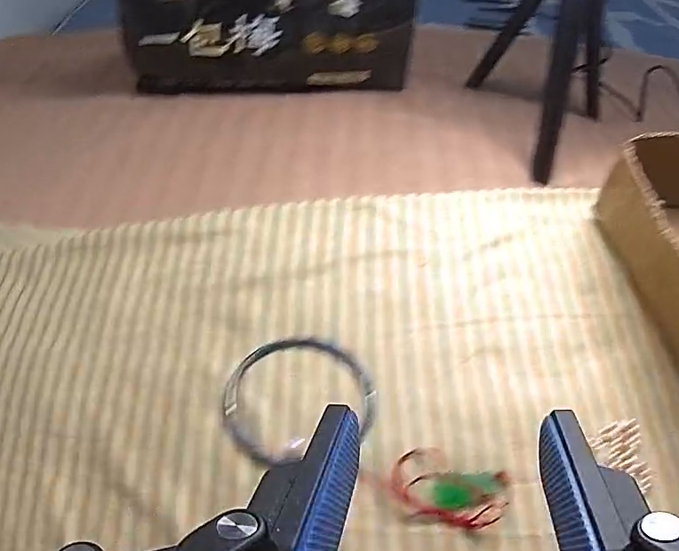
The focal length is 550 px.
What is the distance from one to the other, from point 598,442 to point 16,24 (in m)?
0.701

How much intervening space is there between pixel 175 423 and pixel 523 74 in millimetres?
423

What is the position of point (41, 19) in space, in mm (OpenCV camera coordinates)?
(-397, -318, 572)

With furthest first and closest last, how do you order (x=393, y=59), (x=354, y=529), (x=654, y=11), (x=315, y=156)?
(x=654, y=11) > (x=393, y=59) > (x=315, y=156) > (x=354, y=529)

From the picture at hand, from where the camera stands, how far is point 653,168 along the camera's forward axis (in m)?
0.312

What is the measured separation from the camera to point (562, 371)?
26.2 centimetres

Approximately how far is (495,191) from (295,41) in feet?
0.635

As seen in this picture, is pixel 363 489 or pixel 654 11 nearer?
pixel 363 489

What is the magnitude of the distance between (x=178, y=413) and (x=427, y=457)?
0.387ft

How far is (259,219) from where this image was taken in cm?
32.9

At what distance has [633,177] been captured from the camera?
0.273 meters

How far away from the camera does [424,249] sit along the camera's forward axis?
0.315 metres

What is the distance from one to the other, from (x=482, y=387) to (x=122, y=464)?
17.7 centimetres

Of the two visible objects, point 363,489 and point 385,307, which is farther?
point 385,307

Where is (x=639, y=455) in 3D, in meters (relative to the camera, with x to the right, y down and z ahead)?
(0.144, 0.090, 0.229)

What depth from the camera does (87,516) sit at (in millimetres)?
213

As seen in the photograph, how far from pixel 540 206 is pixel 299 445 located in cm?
21.9

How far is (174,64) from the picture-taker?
40.7 centimetres

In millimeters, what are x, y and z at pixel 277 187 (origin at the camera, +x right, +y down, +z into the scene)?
(-41, -57, 354)

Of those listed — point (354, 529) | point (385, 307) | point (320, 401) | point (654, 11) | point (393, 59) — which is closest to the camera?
point (354, 529)

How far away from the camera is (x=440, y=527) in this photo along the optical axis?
0.213m

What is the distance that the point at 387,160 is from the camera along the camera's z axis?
0.373 m
